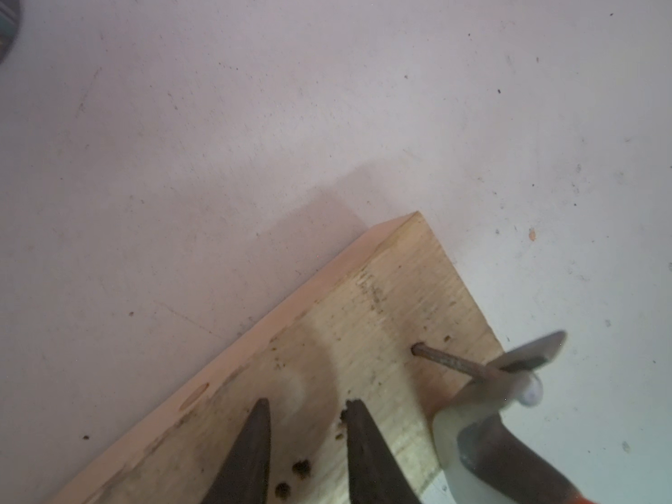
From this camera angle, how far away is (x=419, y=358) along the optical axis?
0.389ft

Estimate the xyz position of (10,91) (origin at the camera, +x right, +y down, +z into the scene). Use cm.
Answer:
(-13.2, -6.1, 10.8)

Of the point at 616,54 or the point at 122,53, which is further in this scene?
the point at 616,54

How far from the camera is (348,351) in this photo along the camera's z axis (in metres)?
0.108

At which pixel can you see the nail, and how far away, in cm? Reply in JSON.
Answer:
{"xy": [448, 360], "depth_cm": 11.1}

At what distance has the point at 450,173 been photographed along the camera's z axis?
0.176m

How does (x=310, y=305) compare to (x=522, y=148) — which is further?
(x=522, y=148)

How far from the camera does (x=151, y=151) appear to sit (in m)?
0.125

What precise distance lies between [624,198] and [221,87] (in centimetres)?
26.3

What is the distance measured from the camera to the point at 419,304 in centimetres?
12.1

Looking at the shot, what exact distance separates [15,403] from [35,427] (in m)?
0.011

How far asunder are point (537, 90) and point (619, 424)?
0.199 m

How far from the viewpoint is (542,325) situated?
0.190 meters

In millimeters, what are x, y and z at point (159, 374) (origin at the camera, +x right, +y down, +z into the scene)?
(-73, 48, 120)

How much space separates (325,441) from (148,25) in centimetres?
17.8

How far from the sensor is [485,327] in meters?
0.131

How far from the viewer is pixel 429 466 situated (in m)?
0.117

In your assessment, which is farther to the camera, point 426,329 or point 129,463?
point 426,329
